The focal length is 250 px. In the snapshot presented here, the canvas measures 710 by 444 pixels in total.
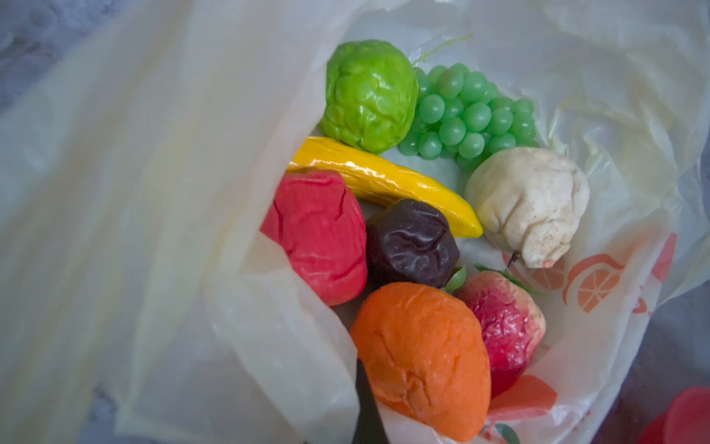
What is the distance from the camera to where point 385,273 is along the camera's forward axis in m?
0.125

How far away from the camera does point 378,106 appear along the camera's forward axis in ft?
0.457

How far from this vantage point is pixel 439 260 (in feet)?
0.421

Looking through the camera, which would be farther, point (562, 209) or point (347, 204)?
point (562, 209)

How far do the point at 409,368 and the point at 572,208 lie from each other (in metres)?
0.147

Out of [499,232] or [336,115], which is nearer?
[336,115]

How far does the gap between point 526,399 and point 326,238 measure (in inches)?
4.86

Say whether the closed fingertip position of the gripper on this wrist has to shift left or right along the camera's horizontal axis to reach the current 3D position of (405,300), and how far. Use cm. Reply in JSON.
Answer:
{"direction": "right", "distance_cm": 2.1}

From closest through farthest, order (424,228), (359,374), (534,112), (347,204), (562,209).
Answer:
(359,374)
(347,204)
(424,228)
(562,209)
(534,112)

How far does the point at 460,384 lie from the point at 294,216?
8.1cm

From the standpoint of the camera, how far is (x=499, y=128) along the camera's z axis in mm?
182

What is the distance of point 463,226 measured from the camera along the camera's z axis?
166 millimetres

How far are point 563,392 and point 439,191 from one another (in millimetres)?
116

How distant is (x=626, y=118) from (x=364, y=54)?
180 millimetres

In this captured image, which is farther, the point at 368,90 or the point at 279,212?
the point at 368,90

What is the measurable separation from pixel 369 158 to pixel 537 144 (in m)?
0.139

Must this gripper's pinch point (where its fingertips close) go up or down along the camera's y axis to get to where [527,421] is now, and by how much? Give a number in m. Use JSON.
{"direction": "down", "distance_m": 0.033}

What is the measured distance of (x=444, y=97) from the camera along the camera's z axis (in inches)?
6.75

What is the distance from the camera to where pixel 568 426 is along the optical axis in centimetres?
11.7

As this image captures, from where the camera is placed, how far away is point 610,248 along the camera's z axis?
16.1 cm

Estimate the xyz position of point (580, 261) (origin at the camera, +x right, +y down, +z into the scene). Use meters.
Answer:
(0.154, 0.020, 0.168)

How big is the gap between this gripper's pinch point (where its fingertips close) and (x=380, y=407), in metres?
0.015

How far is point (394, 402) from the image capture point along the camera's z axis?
8.9 cm

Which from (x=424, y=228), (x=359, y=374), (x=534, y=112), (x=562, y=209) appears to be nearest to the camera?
(x=359, y=374)

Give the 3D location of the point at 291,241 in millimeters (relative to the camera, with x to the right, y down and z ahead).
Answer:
(-22, 4, 91)

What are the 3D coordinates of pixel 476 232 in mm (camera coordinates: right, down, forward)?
(85, 1, 169)

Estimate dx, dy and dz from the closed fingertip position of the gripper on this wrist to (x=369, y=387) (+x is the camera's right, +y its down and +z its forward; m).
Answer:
(0.006, -0.005, -0.018)
